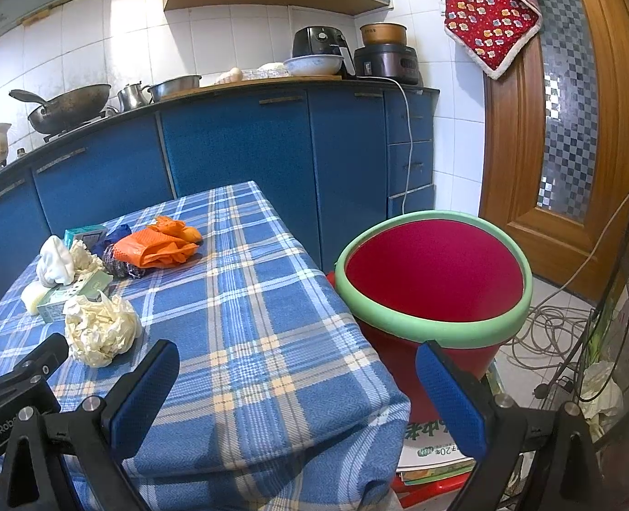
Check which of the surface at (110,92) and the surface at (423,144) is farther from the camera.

The surface at (423,144)

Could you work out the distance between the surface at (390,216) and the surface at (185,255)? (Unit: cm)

109.8 centimeters

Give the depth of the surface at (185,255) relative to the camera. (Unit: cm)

30.3 centimeters

